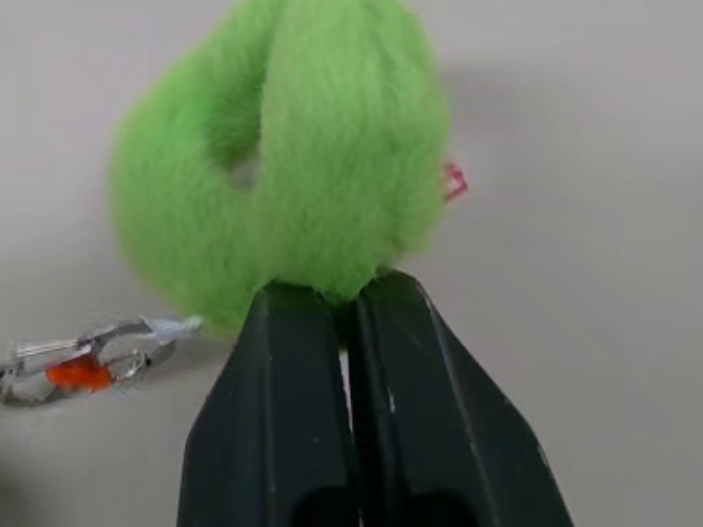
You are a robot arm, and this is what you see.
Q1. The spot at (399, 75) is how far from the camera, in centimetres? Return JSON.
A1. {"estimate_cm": 8.9}

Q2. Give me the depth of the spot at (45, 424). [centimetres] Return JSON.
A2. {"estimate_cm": 13.2}

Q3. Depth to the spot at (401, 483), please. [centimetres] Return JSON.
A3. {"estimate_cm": 6.5}

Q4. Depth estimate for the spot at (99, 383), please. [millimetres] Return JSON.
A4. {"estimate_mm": 129}

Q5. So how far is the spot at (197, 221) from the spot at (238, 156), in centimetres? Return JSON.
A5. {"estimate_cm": 1.3}

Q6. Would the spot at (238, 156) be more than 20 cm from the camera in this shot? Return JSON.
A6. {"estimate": false}

